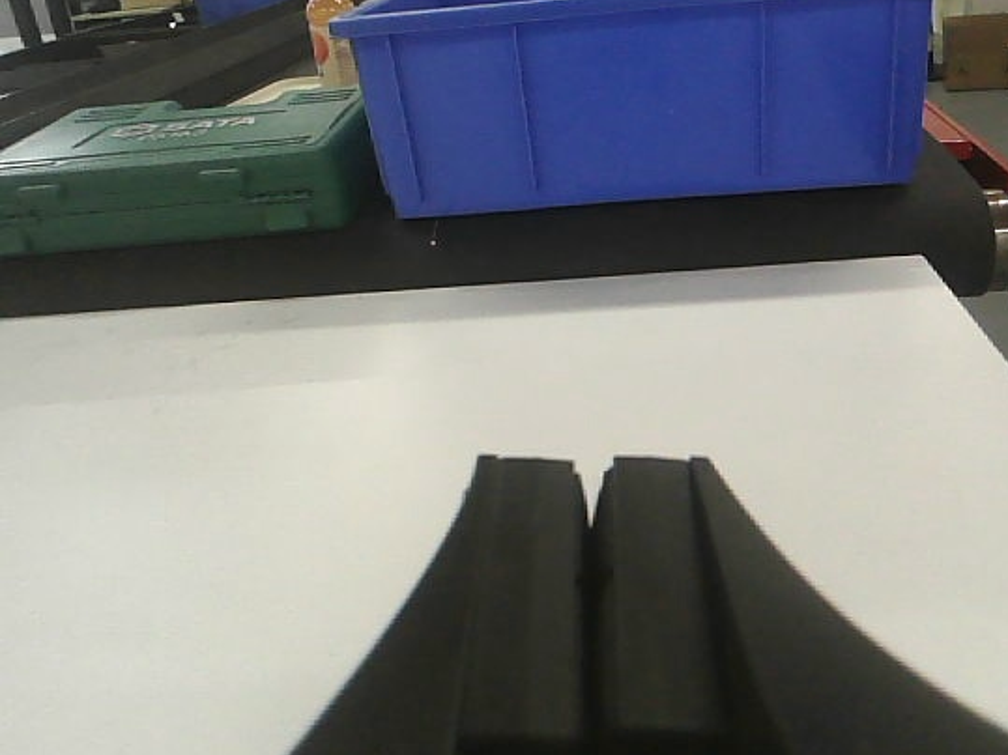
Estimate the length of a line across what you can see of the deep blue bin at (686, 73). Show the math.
Real size ≈ 44.0 cm
Edges: (365, 96), (926, 56)
Apparent size = √((926 − 365)² + (96 − 56)²) = 562 px
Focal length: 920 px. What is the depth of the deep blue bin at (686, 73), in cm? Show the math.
Distance from the camera = focal length × real size / apparent size = 920 × 44.0 / 562 = 72.0 cm
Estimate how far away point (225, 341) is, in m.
0.697
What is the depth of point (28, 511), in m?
0.514
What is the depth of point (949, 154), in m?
0.816
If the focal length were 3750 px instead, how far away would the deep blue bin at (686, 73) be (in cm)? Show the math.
Distance from the camera = focal length × real size / apparent size = 3750 × 44.0 / 562 = 293.6 cm
